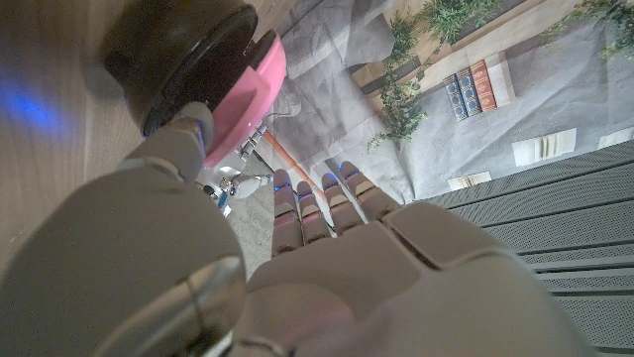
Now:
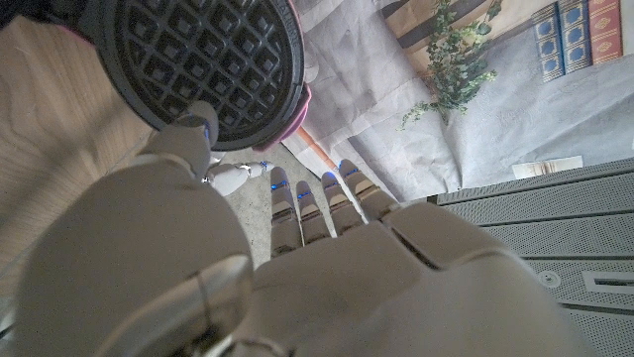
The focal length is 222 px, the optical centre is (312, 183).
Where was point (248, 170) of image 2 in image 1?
[259, 179]
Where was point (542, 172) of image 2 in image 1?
[467, 184]
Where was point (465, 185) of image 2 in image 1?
[417, 197]
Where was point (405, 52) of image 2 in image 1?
[366, 97]
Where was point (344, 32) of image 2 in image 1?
[321, 81]
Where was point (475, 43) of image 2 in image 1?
[411, 94]
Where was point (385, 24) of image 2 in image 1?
[351, 77]
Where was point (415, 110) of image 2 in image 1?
[376, 139]
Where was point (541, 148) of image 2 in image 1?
[464, 166]
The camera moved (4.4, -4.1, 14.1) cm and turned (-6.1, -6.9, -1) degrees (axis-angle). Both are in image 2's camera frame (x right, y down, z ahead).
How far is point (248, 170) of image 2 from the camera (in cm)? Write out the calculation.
Same point in image 1: (259, 179)
Lens distortion: small
Without the rotation = (259, 179) rotated by (6.1, 6.9, 1) degrees = (287, 155)
Shift in x = 287 - 248 = 39 px
Pixels from centre = 287 - 312 = -25 px
Depth = (focal length · move right - pixels from centre · move ahead) / shift = (222 · 4.4 - (-25) · 14.1) / 39 = (976.8 - (-352.5)) / 39 = 1329.3 / 39 = 34.1 cm
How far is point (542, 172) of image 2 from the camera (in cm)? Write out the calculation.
Same point in image 1: (467, 184)
Lens distortion: small
Without the rotation = (467, 184) rotated by (6.1, 6.9, 1) degrees = (512, 162)
Shift in x = 512 - 542 = -30 px
Pixels from centre = 512 - 312 = 200 px
Depth = (focal length · move right - pixels from centre · move ahead) / shift = (222 · 4.4 - 200 · 14.1) / (-30) = (976.8 - 2820) / (-30) = -1843.2 / (-30) = 61.4 cm
